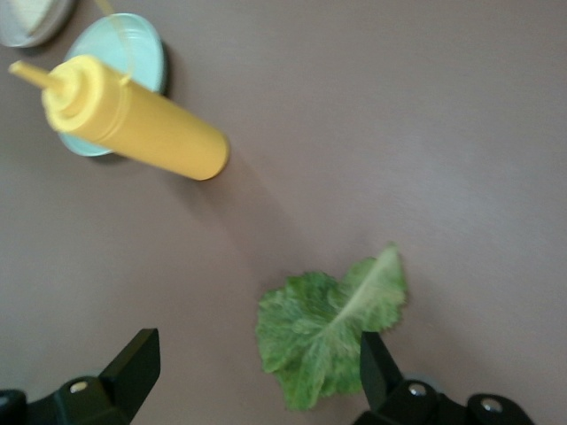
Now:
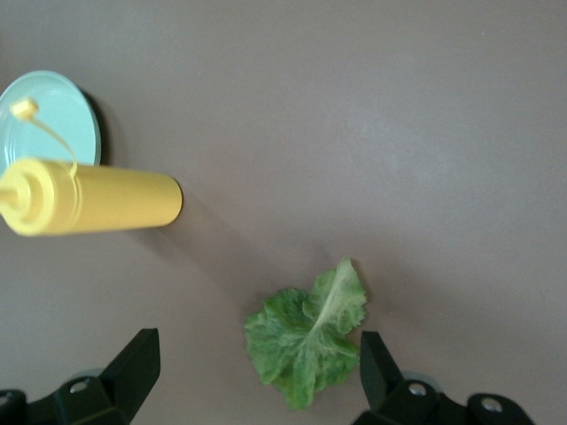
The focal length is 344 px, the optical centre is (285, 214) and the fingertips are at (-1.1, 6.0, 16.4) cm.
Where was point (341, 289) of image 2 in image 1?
[377, 280]
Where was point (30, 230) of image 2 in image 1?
[67, 127]
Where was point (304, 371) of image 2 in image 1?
[313, 367]
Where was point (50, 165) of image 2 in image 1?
[104, 68]
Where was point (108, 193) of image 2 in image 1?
[154, 117]
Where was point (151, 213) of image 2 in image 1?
[192, 159]
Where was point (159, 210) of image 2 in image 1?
[200, 158]
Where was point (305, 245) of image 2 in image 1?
[345, 228]
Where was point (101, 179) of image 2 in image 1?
[151, 101]
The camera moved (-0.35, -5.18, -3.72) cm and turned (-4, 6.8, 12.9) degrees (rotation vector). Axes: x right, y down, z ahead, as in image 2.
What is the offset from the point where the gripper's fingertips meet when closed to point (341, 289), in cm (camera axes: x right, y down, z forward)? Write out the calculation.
Match in image 1: (377, 280)
Lens distortion: small
Corrected for the turn = (377, 280) rotated by (4, -6.8, -12.9) degrees = (343, 237)
Disparity in y = 237 - 289 = -52 px
Pixels from centre = 237 - 214 = 23 px
Depth = (focal length * move down - pixels from centre * move ahead) / disparity = (344 * (-5.18) - 23 * (-3.72)) / (-52) = (-1781.92 - (-85.56)) / (-52) = -1696.36 / (-52) = 32.6 cm
Right of the camera = (x - centre x) * depth / focal length = (341 - 285) * 32.6 / 344 = 5.3 cm
Down from the camera = (y - centre y) * depth / focal length = (289 - 214) * 32.6 / 344 = 7.1 cm
From the fingertips = (right, down, depth) - fingertips = (5.3, 7.1, 32.6) - (-1.1, 6.0, 16.4) = (6.4, 1.1, 16.2) cm
Would the fingertips close on that exact spot? no
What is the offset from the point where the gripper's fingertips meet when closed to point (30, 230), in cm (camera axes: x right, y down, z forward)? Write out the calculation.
Match in image 1: (67, 127)
Lens distortion: small
Corrected for the turn = (67, 127) rotated by (4, -6.8, -12.9) degrees = (-18, 154)
Disparity in y = 154 - 230 = -76 px
Pixels from centre = 154 - 214 = -60 px
Depth = (focal length * move down - pixels from centre * move ahead) / disparity = (344 * (-5.18) - (-60) * (-3.72)) / (-76) = (-1781.92 - 223.2) / (-76) = -2005.12 / (-76) = 26.4 cm
Right of the camera ≈ -19.9 cm
Down from the camera ≈ 1.3 cm
From the fingertips = (right, down, depth) - fingertips = (-19.9, 1.3, 26.4) - (-1.1, 6.0, 16.4) = (-18.8, -4.7, 10.0) cm
Would the fingertips close on that exact spot? no
